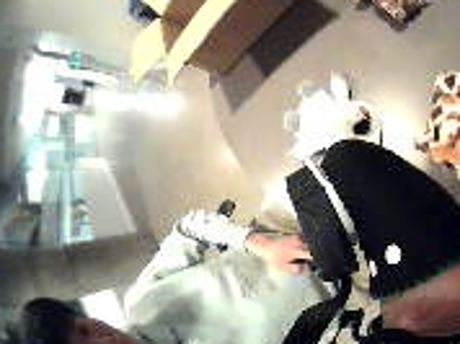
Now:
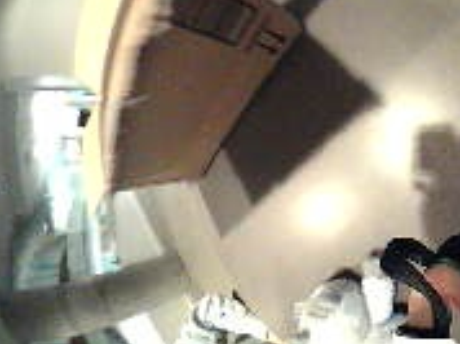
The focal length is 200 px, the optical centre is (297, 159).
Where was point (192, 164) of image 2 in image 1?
[225, 58]
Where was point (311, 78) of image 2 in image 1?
[308, 12]
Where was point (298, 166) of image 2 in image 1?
[296, 50]
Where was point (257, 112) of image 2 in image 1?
[275, 30]
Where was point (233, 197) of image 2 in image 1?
[250, 80]
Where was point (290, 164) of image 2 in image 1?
[292, 50]
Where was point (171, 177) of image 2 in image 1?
[210, 62]
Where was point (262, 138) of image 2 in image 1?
[276, 41]
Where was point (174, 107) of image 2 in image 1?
[239, 9]
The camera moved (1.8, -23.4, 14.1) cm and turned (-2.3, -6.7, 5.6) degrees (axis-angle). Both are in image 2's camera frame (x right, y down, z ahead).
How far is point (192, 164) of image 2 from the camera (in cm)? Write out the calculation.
In image 1: (225, 58)
Lens distortion: too large to triangulate
Depth: about 26.6 cm
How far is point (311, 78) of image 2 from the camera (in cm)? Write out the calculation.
In image 1: (308, 12)
Lens distortion: too large to triangulate
Depth: about 19.3 cm
